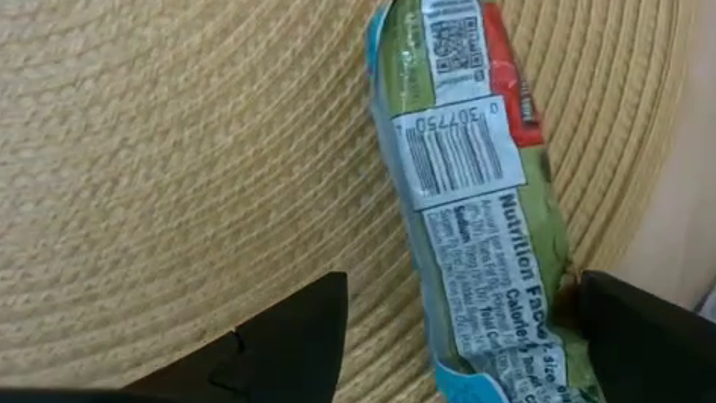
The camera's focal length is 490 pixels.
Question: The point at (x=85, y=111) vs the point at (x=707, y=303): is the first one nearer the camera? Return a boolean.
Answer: True

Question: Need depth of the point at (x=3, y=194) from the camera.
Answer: Approx. 11.3 centimetres.

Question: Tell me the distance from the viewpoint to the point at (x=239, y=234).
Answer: Approx. 12.2 centimetres.

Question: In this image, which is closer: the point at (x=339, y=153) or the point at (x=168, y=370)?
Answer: The point at (x=168, y=370).

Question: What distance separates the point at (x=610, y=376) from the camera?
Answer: Approx. 8.2 centimetres.

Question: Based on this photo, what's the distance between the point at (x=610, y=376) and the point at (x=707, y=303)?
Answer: Approx. 8.3 centimetres.

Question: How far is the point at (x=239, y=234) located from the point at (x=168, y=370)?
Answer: Approx. 5.8 centimetres.

